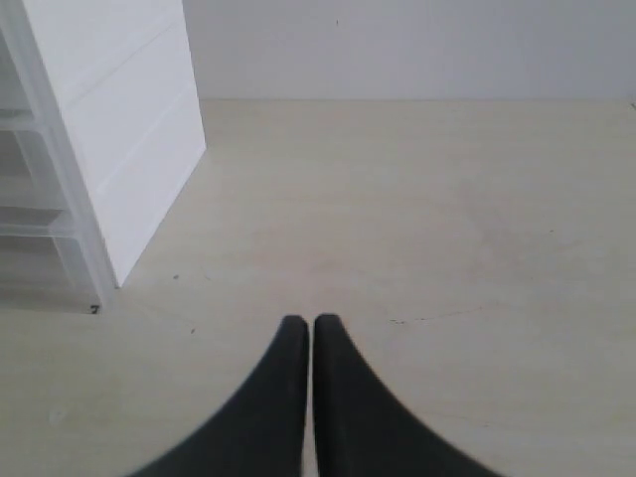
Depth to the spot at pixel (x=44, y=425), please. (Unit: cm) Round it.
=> 28 centimeters.
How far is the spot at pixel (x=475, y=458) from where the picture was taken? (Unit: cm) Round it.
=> 26 centimeters.
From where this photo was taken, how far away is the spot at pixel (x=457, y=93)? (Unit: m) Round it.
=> 0.66 meters.
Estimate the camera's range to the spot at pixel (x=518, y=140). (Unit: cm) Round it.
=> 56 centimeters.
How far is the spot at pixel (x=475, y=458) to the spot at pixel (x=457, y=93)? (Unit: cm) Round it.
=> 50 centimeters.
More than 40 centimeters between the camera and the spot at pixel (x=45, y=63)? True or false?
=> False.
